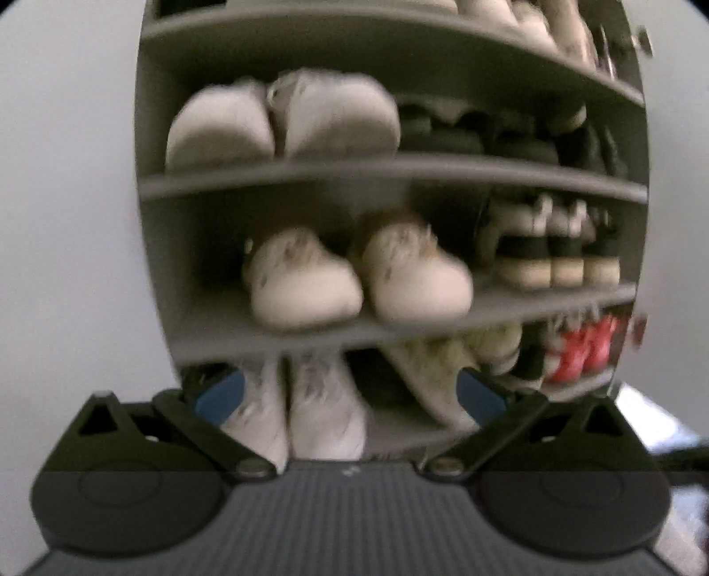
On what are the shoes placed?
On the shelves of a grey unit
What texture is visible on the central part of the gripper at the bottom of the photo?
The central part of the gripper has a ribbed texture of parallel ridges.
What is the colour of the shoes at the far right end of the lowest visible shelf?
The shoes at the far right end of the lowest visible shelf are red.
Tell me if the surface at [324, 285] is nearer to the camera than 20 centimetres. Return JSON.
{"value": false}
At what distance from the camera does the surface at [566, 377] appear in cm? Return JSON.
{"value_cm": 46.7}
Where along the depth axis is the grey shoe cabinet at [275, 170], counting from the camera in cm? Return JSON.
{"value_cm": 28.1}
If I'm looking through this camera, how far away is the white sneakers at [309, 398] in cm? Return JSON.
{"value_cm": 36.0}
